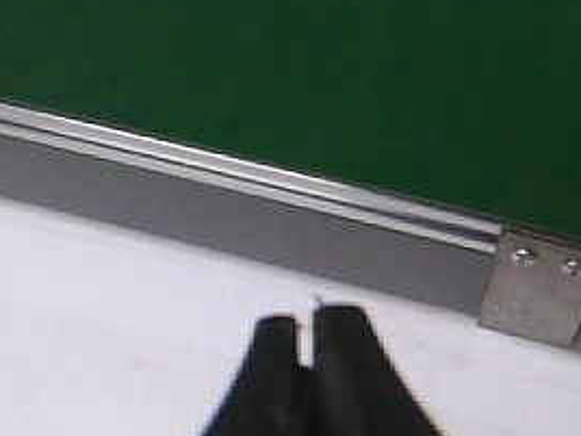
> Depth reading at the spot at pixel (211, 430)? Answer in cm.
9 centimetres or so.
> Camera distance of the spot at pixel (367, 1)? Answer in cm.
38 centimetres, roughly.
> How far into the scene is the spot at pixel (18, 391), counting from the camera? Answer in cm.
Estimated at 39 centimetres.
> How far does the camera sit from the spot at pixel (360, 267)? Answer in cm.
It's roughly 41 centimetres from the lens.
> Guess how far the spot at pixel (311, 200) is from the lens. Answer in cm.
Its depth is about 35 centimetres.
